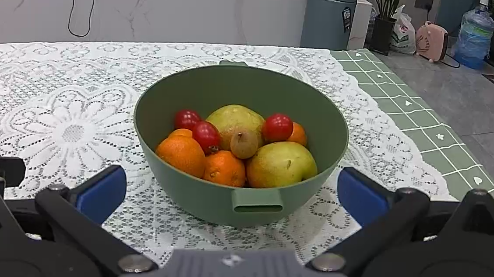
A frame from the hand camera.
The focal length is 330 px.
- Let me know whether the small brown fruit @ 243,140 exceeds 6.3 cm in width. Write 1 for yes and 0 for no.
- 0
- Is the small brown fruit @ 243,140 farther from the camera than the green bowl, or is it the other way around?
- The green bowl
